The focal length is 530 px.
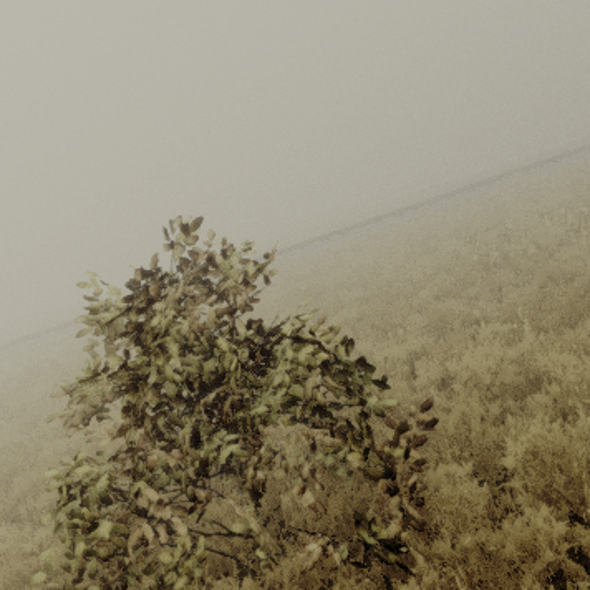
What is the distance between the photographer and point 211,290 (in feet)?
15.9

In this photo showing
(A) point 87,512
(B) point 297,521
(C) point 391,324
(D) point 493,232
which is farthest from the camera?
(D) point 493,232

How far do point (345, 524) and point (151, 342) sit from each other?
2.44m

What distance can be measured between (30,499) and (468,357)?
6.08 m

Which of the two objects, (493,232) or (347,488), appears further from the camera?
(493,232)

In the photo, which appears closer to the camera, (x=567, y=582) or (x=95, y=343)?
(x=567, y=582)

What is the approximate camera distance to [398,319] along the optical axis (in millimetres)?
9315

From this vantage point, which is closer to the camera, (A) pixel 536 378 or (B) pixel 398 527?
(B) pixel 398 527

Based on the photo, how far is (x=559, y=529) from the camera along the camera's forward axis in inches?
156

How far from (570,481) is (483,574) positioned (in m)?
1.24

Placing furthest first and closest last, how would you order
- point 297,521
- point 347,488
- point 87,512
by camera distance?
point 297,521 > point 347,488 > point 87,512

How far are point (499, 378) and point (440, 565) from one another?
2.83m

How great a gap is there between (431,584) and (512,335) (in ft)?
16.1

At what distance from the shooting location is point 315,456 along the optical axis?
5750 mm

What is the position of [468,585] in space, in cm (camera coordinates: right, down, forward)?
(118, 201, 386)

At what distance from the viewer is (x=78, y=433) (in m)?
9.18

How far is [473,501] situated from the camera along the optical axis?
4397mm

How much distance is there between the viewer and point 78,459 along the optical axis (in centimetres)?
377

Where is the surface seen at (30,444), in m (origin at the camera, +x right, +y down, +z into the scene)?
(-4.95, 2.79, 9.64)

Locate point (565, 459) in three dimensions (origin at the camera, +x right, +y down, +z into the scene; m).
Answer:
(2.08, 1.27, 4.35)
